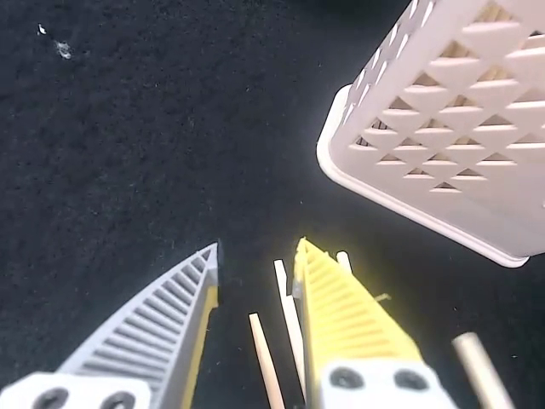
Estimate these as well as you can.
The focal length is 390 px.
is the surface at (368, 95) more distant from the lens than the surface at (276, 169)
Answer in JSON.
=> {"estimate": false}
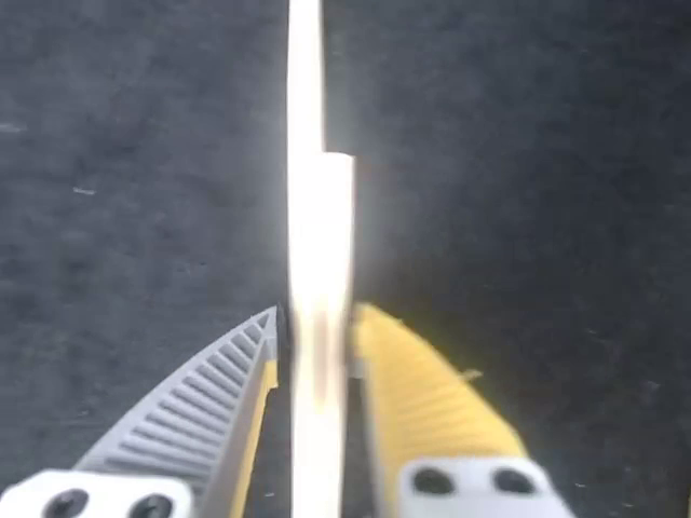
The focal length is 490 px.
is the surface at (464, 100) more distant from the lens than the surface at (600, 384)
Answer in JSON.
=> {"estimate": false}
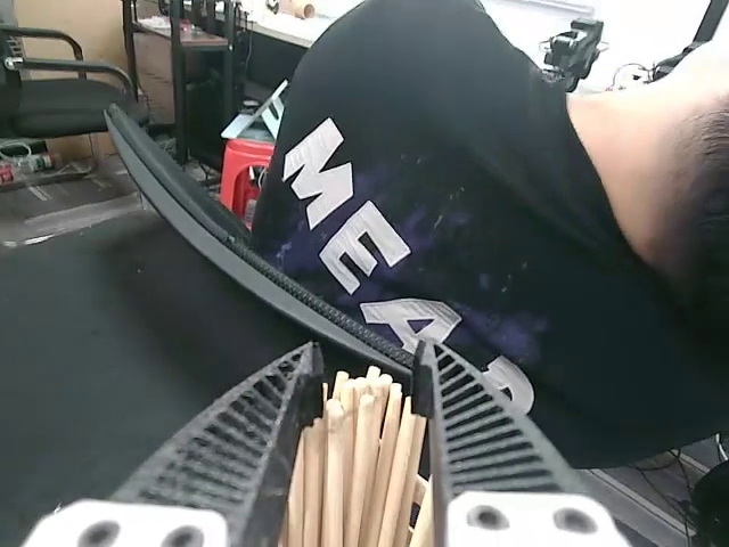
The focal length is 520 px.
is the surface at (168, 195) more distant from the lens than the surface at (204, 141)
Answer in JSON.
=> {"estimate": false}
